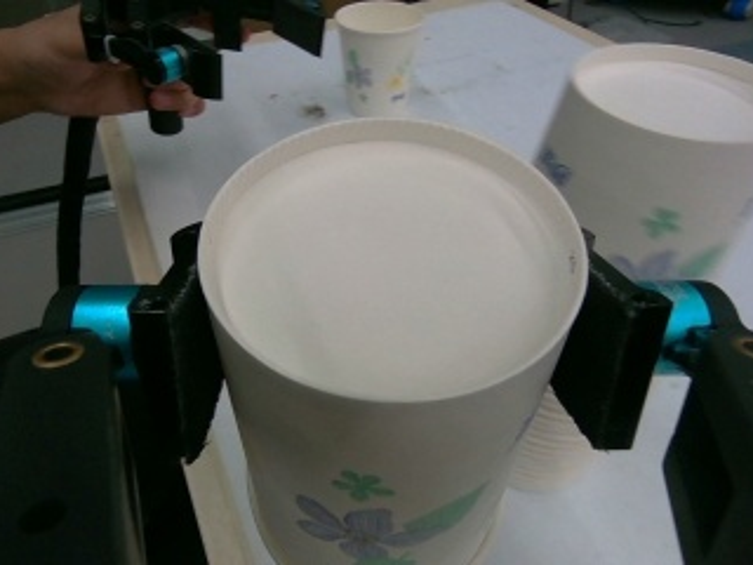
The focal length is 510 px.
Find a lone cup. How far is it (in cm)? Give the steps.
Position in the image: (375, 52)
Edge pixels: (344, 58), (412, 58)
Apparent size = 412 − 344 = 68 px
Real size ≈ 5.6 cm
Distance = focal length × real size / apparent size = 510 × 5.6 / 68 = 42.0 cm
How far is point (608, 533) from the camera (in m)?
0.215
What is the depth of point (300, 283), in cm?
8.4
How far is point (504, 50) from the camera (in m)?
0.559
